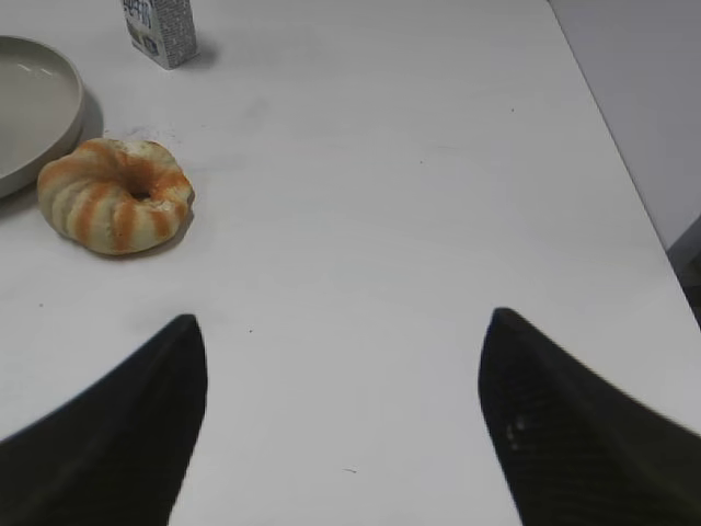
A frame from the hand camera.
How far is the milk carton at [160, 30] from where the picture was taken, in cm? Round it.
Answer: It's about 52 centimeters away.
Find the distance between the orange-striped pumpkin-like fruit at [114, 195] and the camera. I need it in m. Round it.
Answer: Estimated at 0.40 meters.
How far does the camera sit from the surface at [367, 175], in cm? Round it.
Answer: I'd estimate 48 centimeters.
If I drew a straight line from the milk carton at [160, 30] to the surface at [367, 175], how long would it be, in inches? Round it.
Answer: Around 10 inches, point to point.
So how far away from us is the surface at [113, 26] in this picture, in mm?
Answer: It's about 605 millimeters away.
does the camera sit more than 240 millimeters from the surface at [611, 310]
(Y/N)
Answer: Y.
